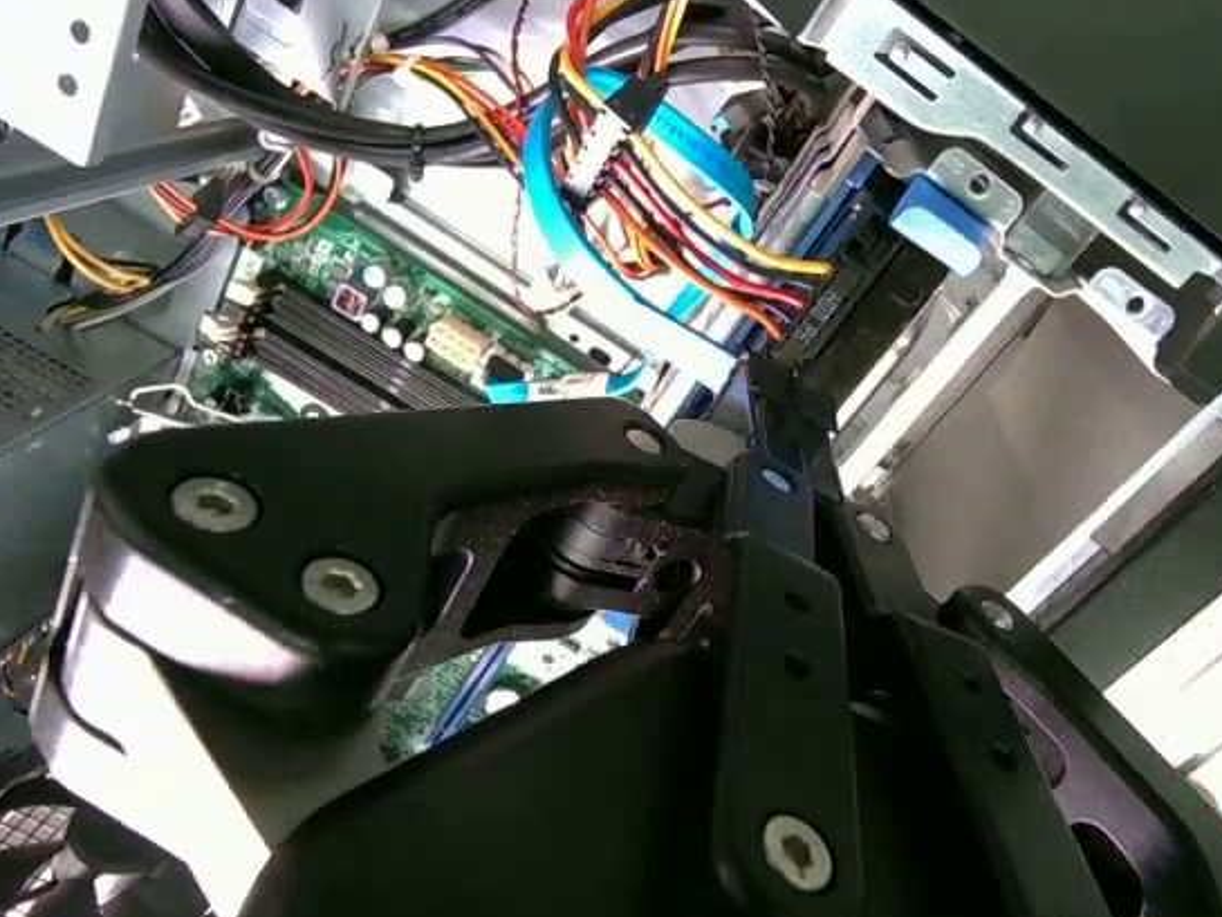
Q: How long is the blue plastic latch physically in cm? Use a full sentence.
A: The span of the blue plastic latch along its longest direction is 1.7 centimetres.
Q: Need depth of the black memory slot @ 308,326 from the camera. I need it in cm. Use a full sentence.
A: In camera coordinates, the black memory slot @ 308,326 has a depth of 32.4 centimetres.
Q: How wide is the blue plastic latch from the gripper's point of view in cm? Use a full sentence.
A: The estimated width of the blue plastic latch is 1.0 centimetres.
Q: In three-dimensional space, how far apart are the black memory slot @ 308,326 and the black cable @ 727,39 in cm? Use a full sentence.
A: The distance of the black memory slot @ 308,326 from the black cable @ 727,39 is about 19.1 centimetres.
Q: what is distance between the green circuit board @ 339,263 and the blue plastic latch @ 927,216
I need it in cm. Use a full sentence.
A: The estimated distance from the blue plastic latch @ 927,216 to the green circuit board @ 339,263 is 24.2 centimetres.
